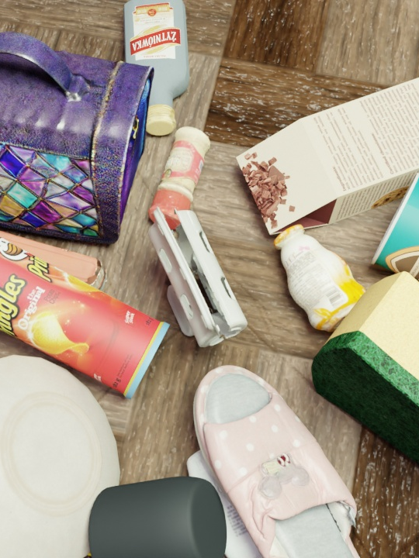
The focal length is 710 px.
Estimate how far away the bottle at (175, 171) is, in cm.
76.1
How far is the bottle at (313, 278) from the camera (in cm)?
71.0
